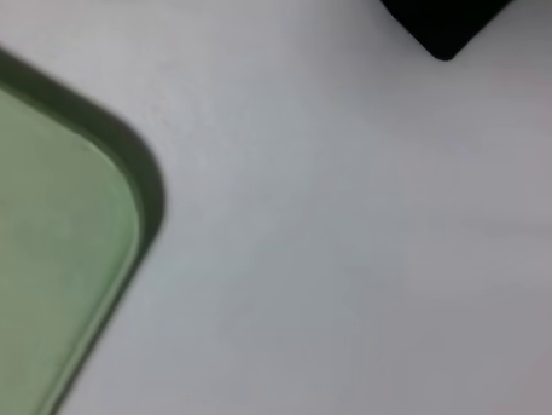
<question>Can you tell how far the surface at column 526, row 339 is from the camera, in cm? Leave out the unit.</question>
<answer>28.3</answer>
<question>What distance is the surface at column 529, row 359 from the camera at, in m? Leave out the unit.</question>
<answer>0.286</answer>
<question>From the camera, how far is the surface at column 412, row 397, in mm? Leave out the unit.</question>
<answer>297</answer>
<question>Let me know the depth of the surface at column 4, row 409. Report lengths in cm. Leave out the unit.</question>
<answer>31.7</answer>
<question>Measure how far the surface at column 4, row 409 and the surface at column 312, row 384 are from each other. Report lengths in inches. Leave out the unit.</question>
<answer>5.3</answer>
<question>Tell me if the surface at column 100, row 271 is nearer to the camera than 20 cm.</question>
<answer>no</answer>
